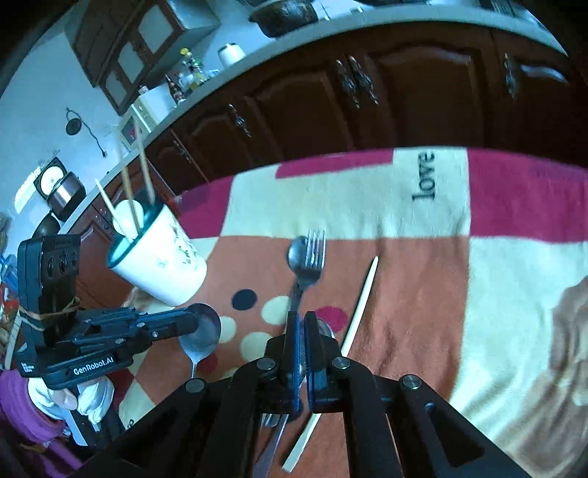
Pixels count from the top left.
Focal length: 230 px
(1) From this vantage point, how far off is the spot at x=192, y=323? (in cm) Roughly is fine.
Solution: 17 cm
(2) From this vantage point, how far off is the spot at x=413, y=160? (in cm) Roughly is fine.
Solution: 20 cm
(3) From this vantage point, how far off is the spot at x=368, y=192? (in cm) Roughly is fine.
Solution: 23 cm
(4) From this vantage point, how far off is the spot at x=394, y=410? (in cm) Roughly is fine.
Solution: 6 cm
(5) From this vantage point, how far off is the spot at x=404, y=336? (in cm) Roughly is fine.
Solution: 15 cm
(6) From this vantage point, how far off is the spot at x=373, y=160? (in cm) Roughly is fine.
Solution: 23 cm
